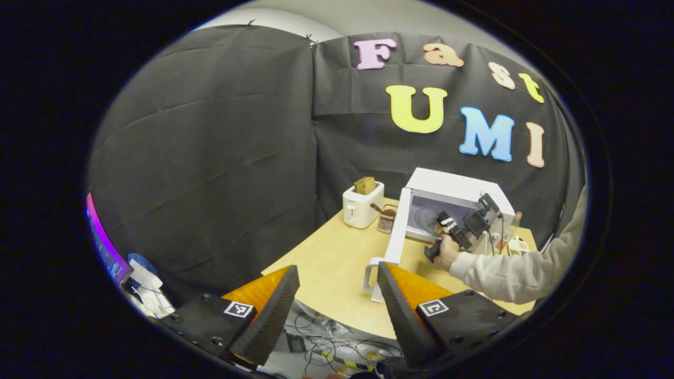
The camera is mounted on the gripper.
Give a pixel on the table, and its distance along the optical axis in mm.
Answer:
(331,263), 570mm
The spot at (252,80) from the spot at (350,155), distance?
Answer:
approximately 809mm
